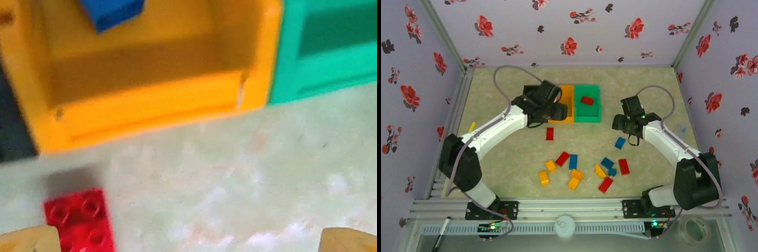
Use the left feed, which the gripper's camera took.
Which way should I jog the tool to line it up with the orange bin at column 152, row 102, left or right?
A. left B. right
A
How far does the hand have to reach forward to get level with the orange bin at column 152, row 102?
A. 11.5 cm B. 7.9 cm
A
